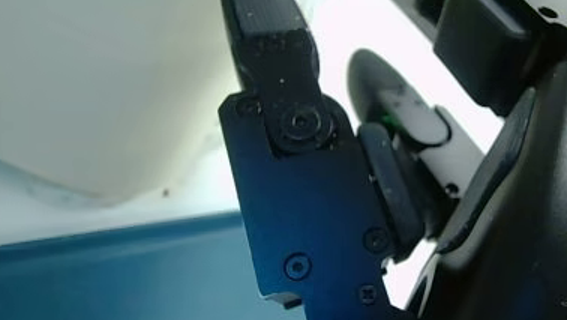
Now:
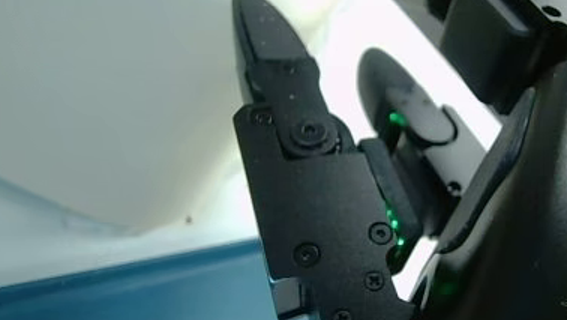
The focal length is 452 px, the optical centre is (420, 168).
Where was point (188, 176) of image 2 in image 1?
[160, 135]
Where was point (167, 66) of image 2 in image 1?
[127, 2]
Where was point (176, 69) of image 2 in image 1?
[137, 5]
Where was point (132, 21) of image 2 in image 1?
out of view
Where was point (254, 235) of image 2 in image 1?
[237, 209]
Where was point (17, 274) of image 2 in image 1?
out of view
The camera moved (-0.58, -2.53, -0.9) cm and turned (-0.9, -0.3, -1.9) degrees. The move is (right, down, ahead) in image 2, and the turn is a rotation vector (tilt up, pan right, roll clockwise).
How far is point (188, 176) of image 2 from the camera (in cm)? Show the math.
In image 1: (160, 135)
Lens distortion: small
Corrected for the turn = (160, 135) rotated by (0.9, 0.3, 1.9) degrees = (164, 119)
Parallax in y = 119 − 176 = -57 px
Pixels from centre = 119 − 168 = -49 px
Depth = (focal length × move down − pixels from centre × move ahead) ÷ parallax = (452 × (-2.53) − (-49) × (-0.9)) ÷ (-57) = (-1143.56 − 44.1) ÷ (-57) = -1187.66 ÷ (-57) = 20.8 cm
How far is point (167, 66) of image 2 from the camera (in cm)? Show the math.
In image 1: (127, 2)
Lens distortion: small
Corrected for the turn = (127, 2) rotated by (0.9, 0.3, 1.9) degrees = (134, -15)
Parallax in y = -15 − 66 = -81 px
Pixels from centre = -15 − 168 = -183 px
Depth = (focal length × move down − pixels from centre × move ahead) ÷ parallax = (452 × (-2.53) − (-183) × (-0.9)) ÷ (-81) = (-1143.56 − 164.7) ÷ (-81) = -1308.26 ÷ (-81) = 16.2 cm
